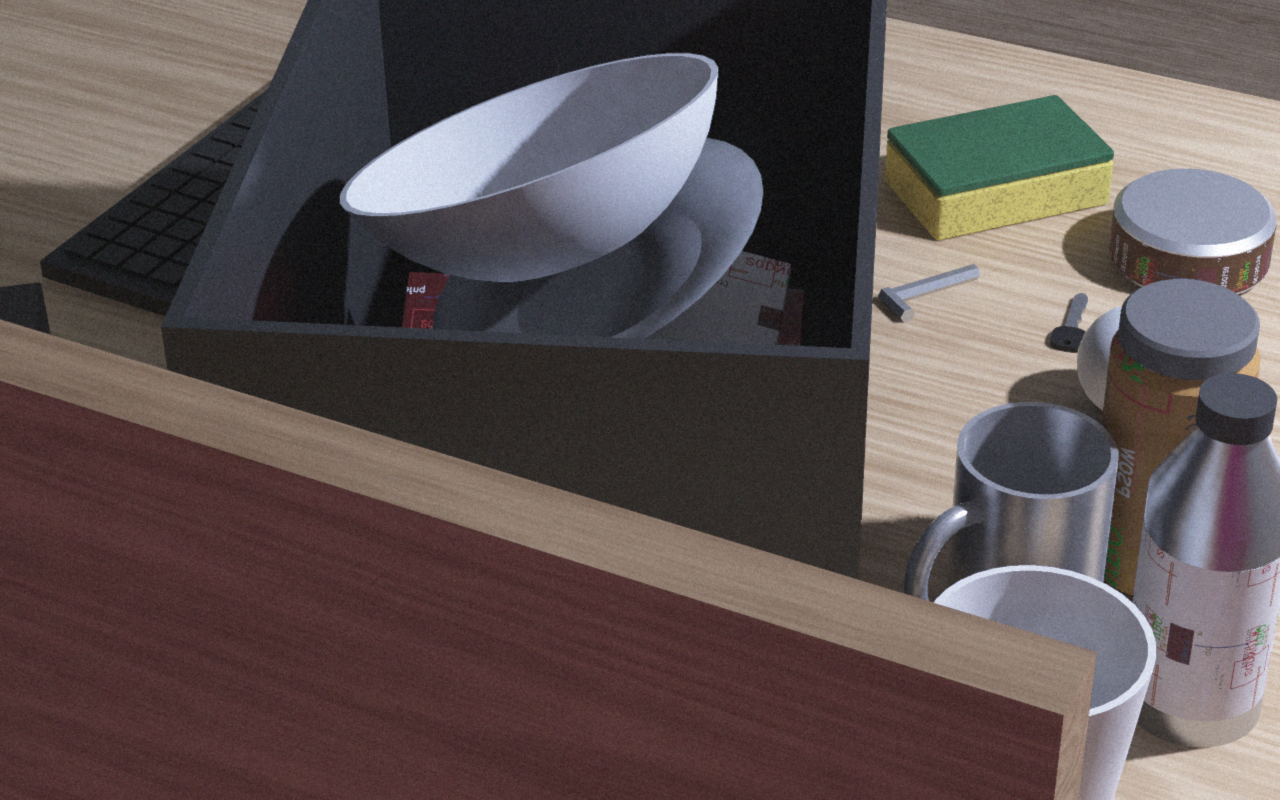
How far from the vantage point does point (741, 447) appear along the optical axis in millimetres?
930

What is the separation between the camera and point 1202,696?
1034 mm

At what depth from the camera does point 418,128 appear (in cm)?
129.9

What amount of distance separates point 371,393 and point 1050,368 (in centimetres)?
45.8

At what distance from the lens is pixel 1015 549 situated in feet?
3.47

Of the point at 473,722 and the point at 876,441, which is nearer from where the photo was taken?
the point at 473,722

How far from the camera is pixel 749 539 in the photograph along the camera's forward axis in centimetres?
95.6

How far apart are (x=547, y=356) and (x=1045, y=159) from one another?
535 mm

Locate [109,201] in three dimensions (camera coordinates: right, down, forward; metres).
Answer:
(-0.299, -0.112, 1.415)

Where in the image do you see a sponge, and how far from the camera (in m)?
(998, 166), 1.365 m

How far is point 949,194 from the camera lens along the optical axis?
4.437ft

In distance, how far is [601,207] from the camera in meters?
1.01

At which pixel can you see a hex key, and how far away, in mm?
(923,289), 1322 mm

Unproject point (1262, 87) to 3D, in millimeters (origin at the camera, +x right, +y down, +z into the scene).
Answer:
(728, -366, 2939)

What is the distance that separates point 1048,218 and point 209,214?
0.46 m

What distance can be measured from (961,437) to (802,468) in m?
0.16

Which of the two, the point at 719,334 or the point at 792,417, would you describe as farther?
the point at 719,334

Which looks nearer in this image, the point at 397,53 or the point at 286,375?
the point at 286,375

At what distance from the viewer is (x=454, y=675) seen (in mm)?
560
